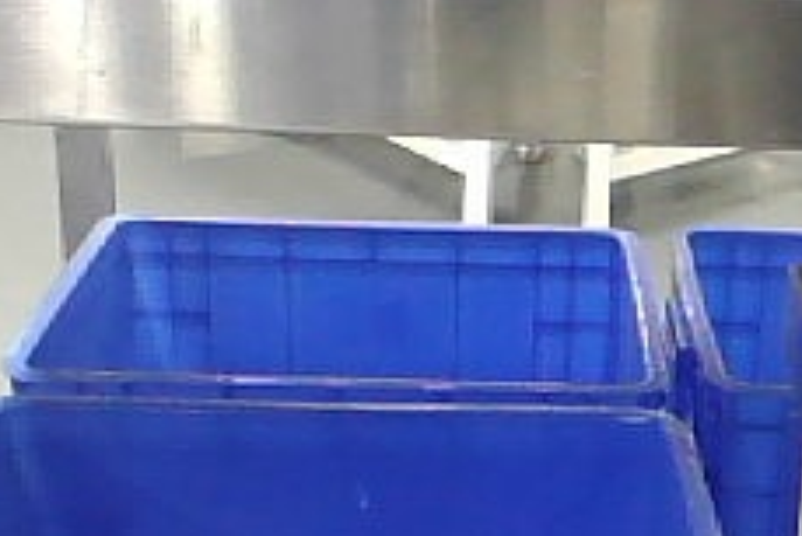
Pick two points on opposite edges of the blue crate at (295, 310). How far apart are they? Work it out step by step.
Real size ≈ 43.8 cm
Endpoints: (44, 305), (654, 319)
Apparent size = √((654 − 44)² + (319 − 305)²) = 610 px
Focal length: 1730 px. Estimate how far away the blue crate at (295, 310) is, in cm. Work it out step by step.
Distance from the camera = focal length × real size ÷ apparent size = 1730 × 43.8 ÷ 610 = 124.2 cm
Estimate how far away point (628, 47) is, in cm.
58.1
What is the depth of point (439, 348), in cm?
136.9
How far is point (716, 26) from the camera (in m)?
0.58
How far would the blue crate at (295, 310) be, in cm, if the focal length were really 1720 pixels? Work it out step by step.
Distance from the camera = focal length × real size ÷ apparent size = 1720 × 43.8 ÷ 610 = 123.5 cm
